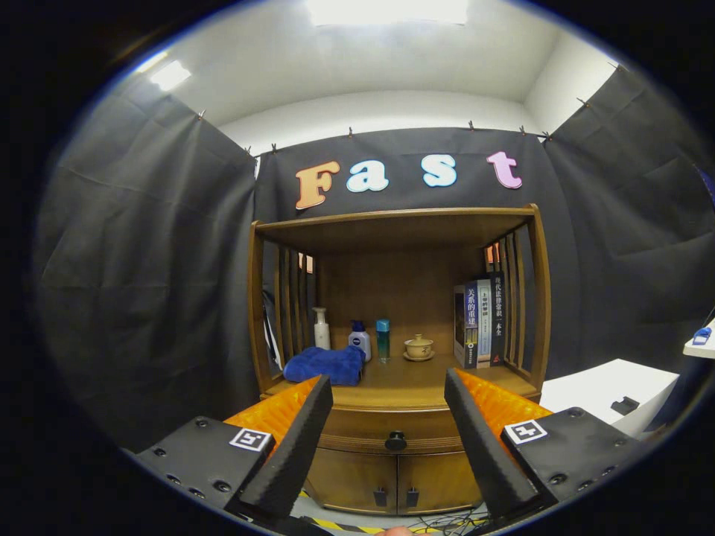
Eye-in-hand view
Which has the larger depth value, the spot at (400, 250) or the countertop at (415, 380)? In this photo, of the spot at (400, 250) and the countertop at (415, 380), the more distant one is the spot at (400, 250).
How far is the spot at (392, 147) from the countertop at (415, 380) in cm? The 3D distance between the spot at (392, 147) and the countertop at (415, 380) comes to 164.0 cm.
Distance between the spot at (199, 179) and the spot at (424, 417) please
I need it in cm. From the spot at (199, 179) to the spot at (424, 417) it is 152.8 cm.
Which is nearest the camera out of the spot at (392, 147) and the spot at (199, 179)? Comparing the spot at (392, 147) and the spot at (199, 179), the smaller distance from the camera belongs to the spot at (199, 179).
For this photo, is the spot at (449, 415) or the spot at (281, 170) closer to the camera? Of the spot at (449, 415) and the spot at (281, 170), the camera is closer to the spot at (449, 415).
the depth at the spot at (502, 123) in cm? The distance from the camera to the spot at (502, 123) is 147.5 cm.
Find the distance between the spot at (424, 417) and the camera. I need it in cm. In camera coordinates, the spot at (424, 417) has a depth of 36.3 cm.
